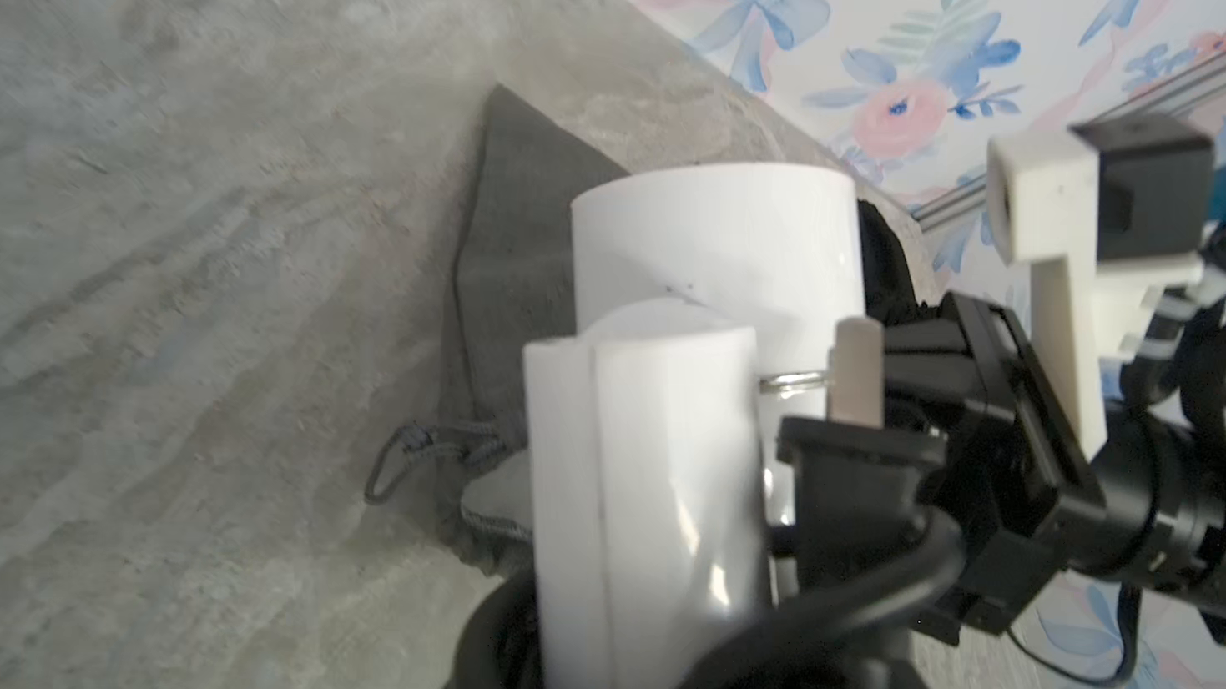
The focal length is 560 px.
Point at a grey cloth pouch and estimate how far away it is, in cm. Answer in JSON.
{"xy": [546, 155], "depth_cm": 35.8}
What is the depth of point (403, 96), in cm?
29.9
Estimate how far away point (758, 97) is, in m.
0.650
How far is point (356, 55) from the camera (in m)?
0.288
